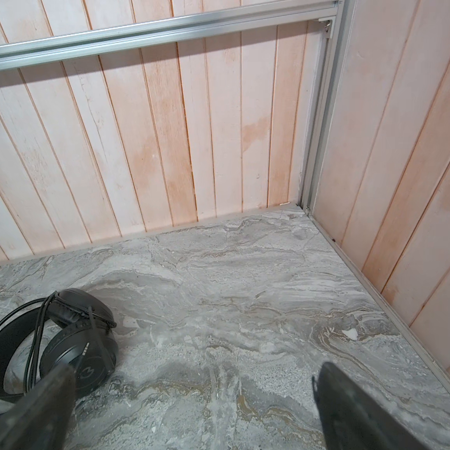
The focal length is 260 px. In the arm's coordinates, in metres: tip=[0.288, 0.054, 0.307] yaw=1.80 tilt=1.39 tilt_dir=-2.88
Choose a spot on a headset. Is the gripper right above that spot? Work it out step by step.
Headset: pixel (83, 345)
Where the gripper would land: below the picture
Error right in the picture ≈ -0.169 m
Error up in the picture ≈ 0.139 m
Picture right, in the arm's axes = (cos(yaw), sin(yaw)) = (cos(1.80), sin(1.80)) = (-0.227, 0.974)
Picture up, in the arm's axes = (-sin(yaw), cos(yaw)) = (-0.974, -0.227)
Move = error right × picture right + error up × picture up = -0.169 × (-0.227, 0.974) + 0.139 × (-0.974, -0.227) = (-0.097, -0.196) m
New position = tip + move = (0.288, 0.054) + (-0.097, -0.196) = (0.191, -0.142) m
Length of the move = √((-0.097)² + (-0.196)²) = 0.219 m
Lined up (within 0.02 m)? 0.219 ≥ 0.02, so no
